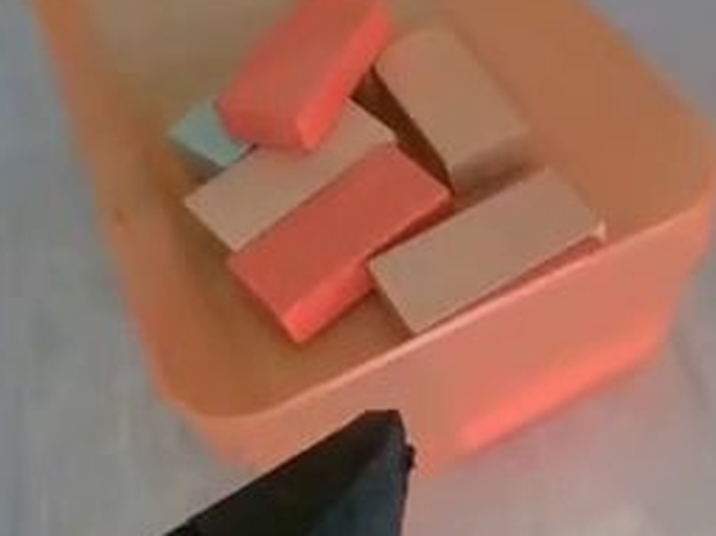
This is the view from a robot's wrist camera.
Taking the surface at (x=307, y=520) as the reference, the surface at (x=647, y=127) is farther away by 137 mm.
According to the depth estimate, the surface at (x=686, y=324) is 240 mm from the camera.
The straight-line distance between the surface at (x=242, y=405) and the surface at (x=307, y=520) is 170 mm.
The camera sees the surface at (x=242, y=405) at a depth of 245 mm.
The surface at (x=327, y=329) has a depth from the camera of 261 mm.
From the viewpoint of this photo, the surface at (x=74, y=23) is 289 mm away.
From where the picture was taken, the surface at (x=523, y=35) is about 267 mm away.
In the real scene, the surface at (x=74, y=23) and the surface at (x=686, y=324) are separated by 196 mm, point to point.
